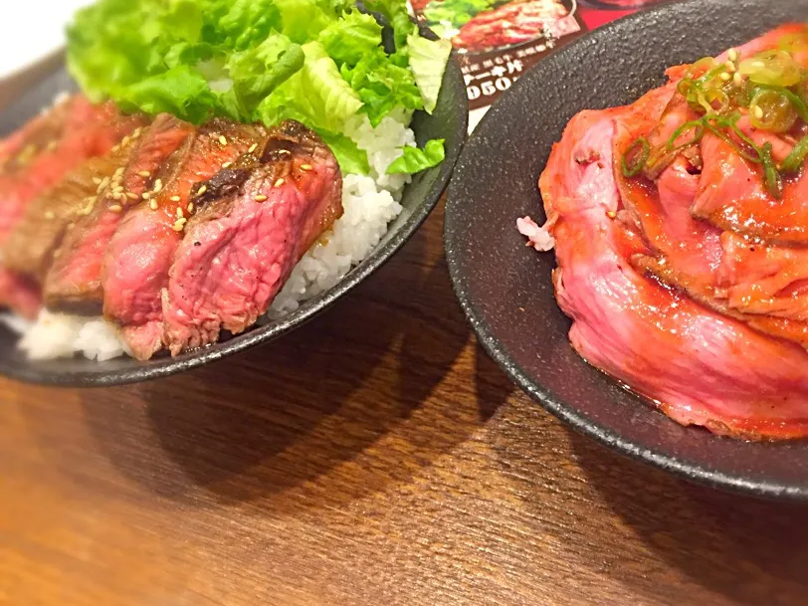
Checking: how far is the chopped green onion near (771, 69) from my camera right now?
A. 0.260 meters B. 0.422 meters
A
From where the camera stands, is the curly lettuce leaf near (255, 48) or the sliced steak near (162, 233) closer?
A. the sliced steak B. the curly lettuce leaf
A
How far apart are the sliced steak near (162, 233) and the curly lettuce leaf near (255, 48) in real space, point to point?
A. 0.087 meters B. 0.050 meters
A
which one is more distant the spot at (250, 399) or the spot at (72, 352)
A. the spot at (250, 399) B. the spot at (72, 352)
A
